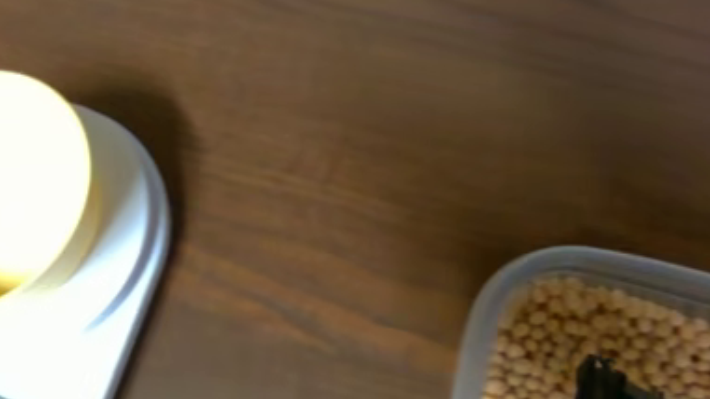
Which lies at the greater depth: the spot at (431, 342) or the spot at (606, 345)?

the spot at (431, 342)

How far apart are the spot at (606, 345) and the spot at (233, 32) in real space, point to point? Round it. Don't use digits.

eleven inches

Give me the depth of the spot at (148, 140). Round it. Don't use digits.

fourteen inches

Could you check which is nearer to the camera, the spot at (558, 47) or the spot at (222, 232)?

the spot at (222, 232)

